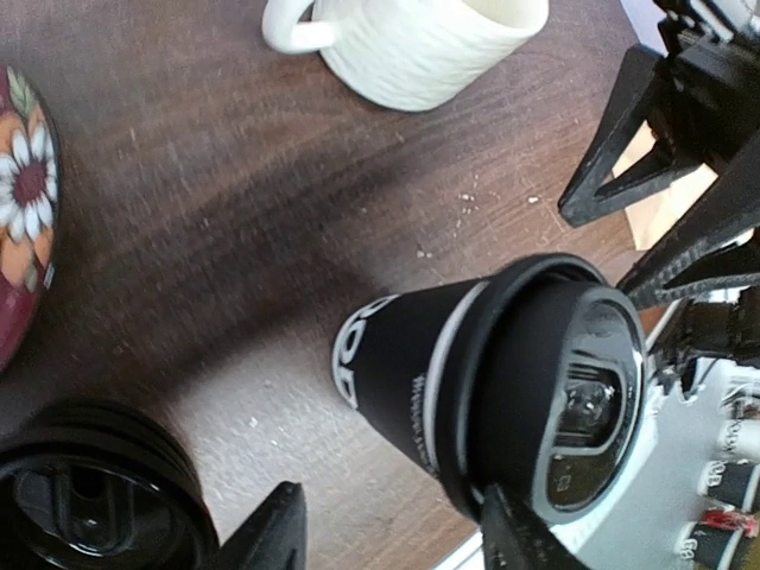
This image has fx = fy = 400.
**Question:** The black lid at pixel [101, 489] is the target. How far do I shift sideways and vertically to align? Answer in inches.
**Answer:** Move 3.6 inches left and 0.3 inches down to align with the black lid at pixel [101, 489].

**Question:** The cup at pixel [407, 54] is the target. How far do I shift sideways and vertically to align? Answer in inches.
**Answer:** Move 0.2 inches right and 4.8 inches up to align with the cup at pixel [407, 54].

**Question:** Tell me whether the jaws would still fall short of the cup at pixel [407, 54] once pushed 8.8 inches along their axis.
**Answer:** No.

